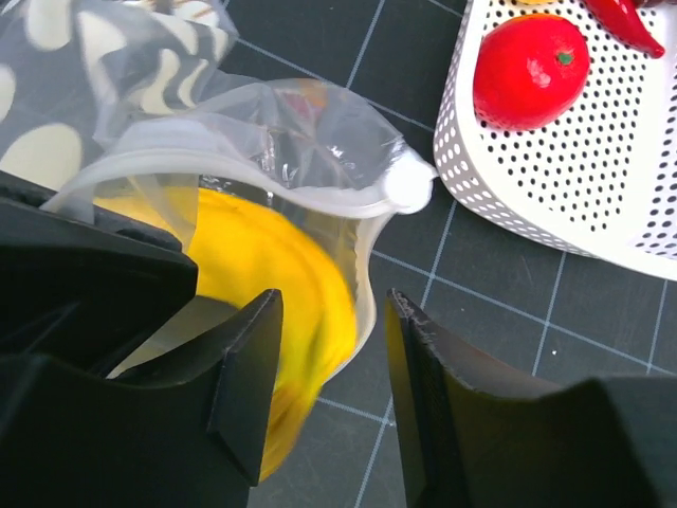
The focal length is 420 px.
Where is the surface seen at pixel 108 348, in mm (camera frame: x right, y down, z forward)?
(-49, 20, 87)

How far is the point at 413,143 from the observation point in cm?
31.6

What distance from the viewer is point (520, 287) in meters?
0.32

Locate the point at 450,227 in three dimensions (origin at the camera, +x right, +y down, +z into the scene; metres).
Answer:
(0.083, -0.020, 0.315)

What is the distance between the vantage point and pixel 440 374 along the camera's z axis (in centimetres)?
7.7

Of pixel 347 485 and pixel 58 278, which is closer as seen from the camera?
pixel 58 278

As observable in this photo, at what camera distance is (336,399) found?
280mm

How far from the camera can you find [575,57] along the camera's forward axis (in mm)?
267

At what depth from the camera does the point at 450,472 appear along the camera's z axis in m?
0.07

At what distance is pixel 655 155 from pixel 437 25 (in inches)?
8.61

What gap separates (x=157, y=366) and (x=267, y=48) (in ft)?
0.92

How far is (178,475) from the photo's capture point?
0.06 metres

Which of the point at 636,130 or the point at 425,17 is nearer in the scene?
the point at 425,17

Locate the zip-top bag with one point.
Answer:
(287,139)

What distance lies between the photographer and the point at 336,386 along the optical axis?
0.28m

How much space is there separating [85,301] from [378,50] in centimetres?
30.8

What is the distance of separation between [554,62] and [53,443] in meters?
0.31
